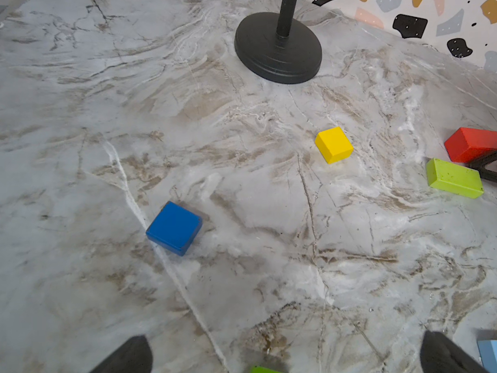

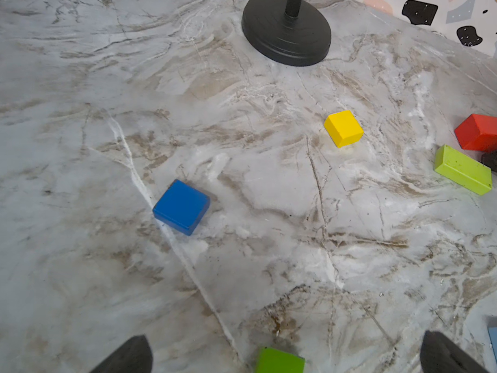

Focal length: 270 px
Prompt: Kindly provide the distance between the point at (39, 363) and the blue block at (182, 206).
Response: 116 millimeters

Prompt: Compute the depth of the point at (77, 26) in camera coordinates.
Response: 309 millimeters

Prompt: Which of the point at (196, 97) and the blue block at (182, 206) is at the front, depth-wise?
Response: the blue block at (182, 206)

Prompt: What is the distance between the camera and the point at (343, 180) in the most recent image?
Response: 261 millimeters

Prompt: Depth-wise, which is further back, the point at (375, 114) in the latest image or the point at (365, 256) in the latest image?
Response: the point at (375, 114) in the latest image

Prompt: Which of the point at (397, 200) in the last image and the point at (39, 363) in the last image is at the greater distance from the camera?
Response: the point at (397, 200) in the last image

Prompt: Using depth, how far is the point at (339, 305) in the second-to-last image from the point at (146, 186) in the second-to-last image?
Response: 190 millimeters

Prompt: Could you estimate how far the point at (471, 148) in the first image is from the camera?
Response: 289 millimeters

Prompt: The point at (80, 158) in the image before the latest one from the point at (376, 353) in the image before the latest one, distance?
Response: 290 millimeters

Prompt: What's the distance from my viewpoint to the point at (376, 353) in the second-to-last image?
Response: 203 millimeters

